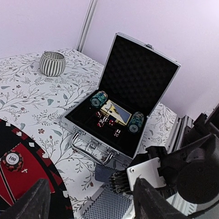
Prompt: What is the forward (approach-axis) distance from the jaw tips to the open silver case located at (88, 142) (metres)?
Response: roughly 0.240 metres

